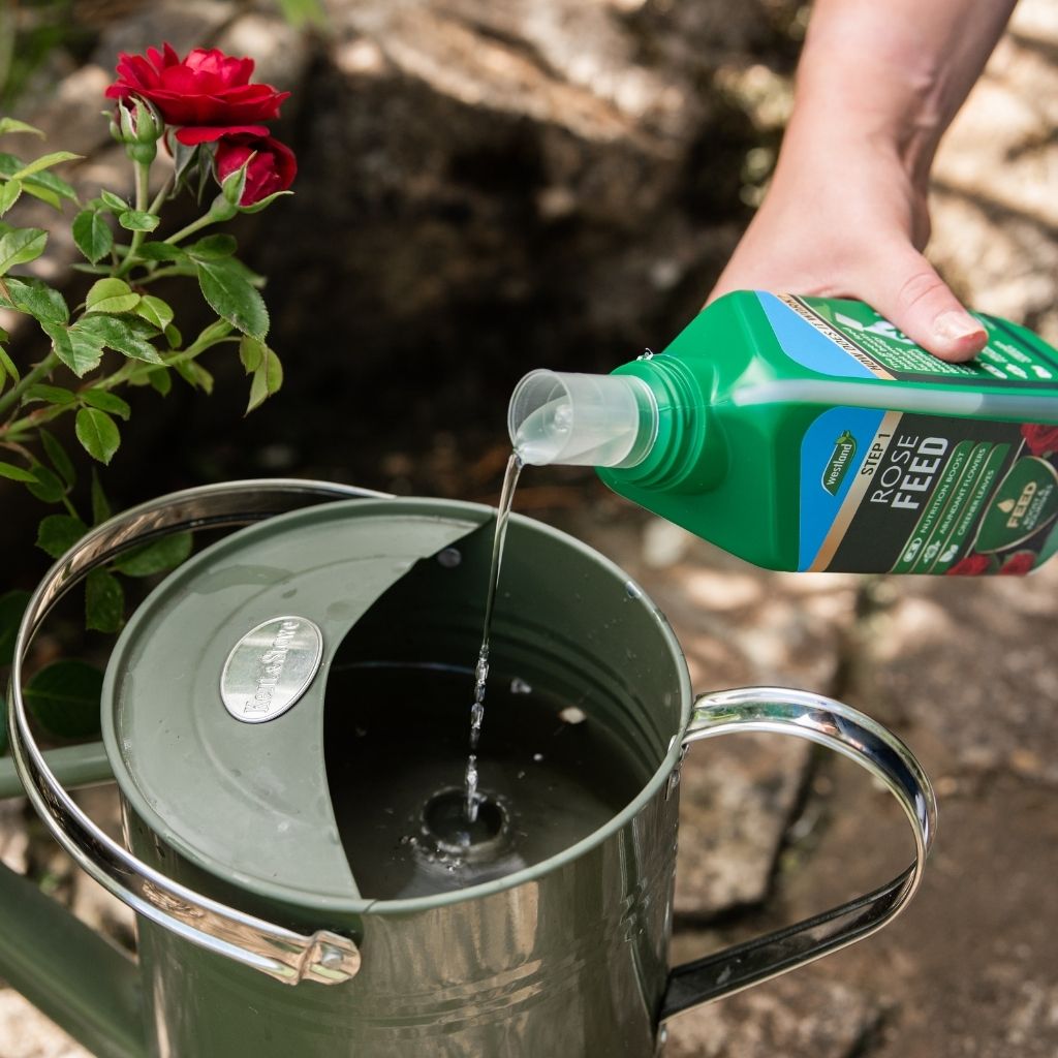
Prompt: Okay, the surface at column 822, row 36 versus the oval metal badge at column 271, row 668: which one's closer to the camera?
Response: the oval metal badge at column 271, row 668

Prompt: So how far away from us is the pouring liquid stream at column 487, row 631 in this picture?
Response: 26.3 inches

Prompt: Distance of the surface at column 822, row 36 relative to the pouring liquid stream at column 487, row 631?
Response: 12.4 inches

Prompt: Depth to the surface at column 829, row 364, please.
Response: 25.3 inches

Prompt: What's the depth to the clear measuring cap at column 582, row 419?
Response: 24.2 inches

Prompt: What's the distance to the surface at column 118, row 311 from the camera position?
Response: 24.5 inches

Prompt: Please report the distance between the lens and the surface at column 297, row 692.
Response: 23.6 inches

